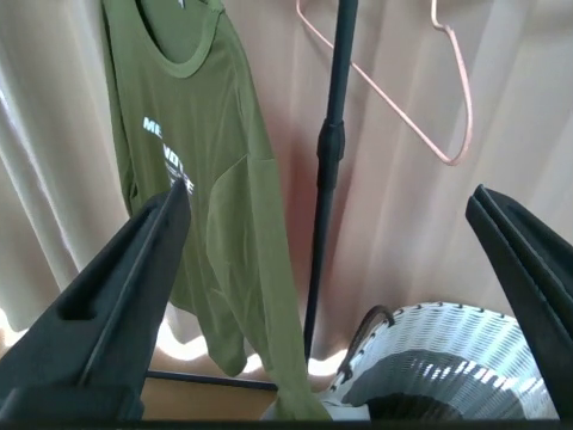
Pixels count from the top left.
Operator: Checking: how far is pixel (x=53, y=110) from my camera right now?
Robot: About 663 mm
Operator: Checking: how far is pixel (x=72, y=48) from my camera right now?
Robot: About 593 mm
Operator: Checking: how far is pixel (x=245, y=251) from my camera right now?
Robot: About 366 mm
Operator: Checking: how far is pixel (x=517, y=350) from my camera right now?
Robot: About 683 mm
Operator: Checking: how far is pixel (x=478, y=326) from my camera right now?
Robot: About 694 mm
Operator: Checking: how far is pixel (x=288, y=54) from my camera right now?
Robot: About 573 mm
